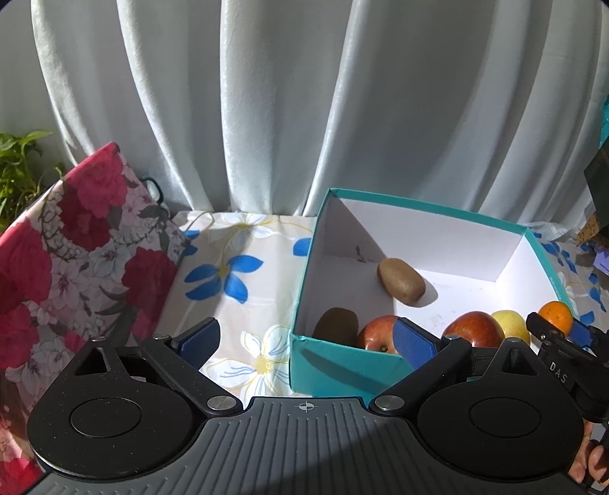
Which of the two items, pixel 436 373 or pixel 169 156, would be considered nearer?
pixel 436 373

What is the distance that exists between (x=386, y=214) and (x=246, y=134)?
21.4 cm

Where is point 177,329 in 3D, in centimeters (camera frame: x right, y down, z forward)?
(-14.8, 9.1, 29.9)

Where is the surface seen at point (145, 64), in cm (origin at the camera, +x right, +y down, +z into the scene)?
(-20.3, -24.0, 26.5)

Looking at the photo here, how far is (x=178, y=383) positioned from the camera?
0.218 ft

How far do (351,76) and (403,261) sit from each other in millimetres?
242

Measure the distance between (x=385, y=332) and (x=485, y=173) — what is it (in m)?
0.376

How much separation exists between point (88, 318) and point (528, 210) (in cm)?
76.0

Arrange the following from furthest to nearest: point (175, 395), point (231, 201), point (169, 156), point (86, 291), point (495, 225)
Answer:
point (231, 201) → point (169, 156) → point (495, 225) → point (86, 291) → point (175, 395)

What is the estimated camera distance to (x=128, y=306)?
0.271 metres

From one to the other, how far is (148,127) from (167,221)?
0.166m

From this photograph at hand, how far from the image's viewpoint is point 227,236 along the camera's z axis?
424mm

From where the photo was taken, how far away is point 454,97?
1.125 feet

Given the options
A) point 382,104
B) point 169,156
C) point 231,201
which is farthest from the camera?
point 231,201

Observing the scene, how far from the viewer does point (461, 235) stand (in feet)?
1.096

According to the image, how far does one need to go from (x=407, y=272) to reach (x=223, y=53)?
0.352m

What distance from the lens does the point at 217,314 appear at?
321 millimetres

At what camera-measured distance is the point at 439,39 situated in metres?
0.275

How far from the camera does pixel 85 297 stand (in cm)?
22.8

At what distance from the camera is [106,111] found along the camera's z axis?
337 mm

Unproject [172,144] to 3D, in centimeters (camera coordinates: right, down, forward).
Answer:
(-19.1, -15.6, 36.3)

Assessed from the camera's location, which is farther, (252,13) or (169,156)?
(169,156)

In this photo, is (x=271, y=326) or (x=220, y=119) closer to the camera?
(x=271, y=326)
